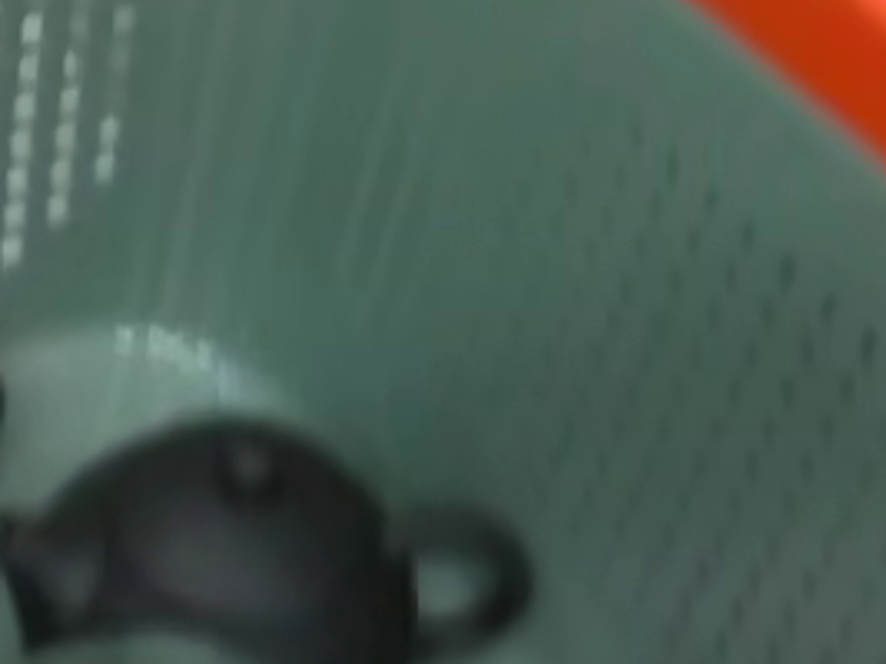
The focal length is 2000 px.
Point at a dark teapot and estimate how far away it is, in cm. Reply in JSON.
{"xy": [220, 532], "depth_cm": 39.7}
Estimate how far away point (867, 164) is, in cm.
34.3
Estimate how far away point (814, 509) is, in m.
0.372
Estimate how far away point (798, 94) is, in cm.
35.2
